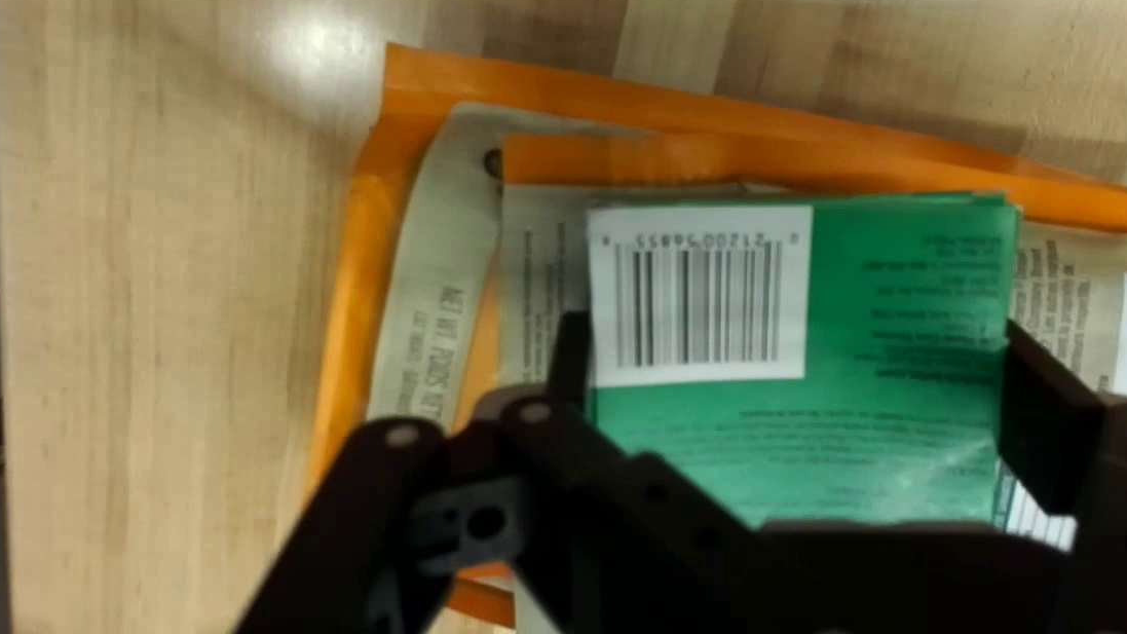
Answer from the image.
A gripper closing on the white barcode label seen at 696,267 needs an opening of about 1.7 inches.
